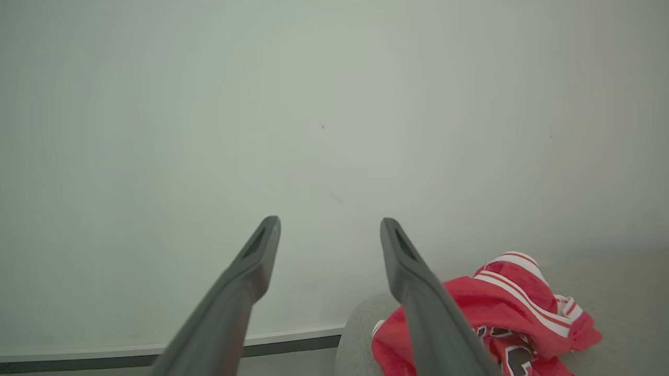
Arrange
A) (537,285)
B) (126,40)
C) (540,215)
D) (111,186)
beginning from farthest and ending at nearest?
1. (540,215)
2. (111,186)
3. (126,40)
4. (537,285)

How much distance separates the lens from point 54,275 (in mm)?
577

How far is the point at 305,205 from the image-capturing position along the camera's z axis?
1.934 ft

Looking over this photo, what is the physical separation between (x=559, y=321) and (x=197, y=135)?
0.62m

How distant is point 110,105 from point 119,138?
64 mm

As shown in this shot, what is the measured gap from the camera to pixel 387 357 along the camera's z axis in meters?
0.27

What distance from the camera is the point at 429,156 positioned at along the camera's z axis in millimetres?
583

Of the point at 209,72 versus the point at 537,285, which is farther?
the point at 209,72

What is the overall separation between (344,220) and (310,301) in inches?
9.49

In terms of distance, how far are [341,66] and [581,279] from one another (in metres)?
0.54

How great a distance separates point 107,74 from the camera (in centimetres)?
46.9

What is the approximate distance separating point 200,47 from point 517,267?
1.997 feet

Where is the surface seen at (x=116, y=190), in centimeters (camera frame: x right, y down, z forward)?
(-46.8, -3.8, 53.6)

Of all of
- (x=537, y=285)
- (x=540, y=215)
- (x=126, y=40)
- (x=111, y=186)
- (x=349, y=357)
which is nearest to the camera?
(x=537, y=285)

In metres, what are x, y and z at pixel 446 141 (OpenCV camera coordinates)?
(0.254, -0.152, 0.576)

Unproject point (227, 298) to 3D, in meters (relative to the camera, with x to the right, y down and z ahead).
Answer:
(-0.030, 0.025, 0.071)

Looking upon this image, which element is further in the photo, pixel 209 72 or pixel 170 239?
pixel 170 239

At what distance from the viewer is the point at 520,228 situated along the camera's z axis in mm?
665

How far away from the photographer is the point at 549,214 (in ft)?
2.17

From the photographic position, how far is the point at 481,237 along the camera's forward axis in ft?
2.17

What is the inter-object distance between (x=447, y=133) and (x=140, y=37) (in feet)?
2.11

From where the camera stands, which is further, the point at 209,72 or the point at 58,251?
the point at 58,251

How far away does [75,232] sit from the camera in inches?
21.70
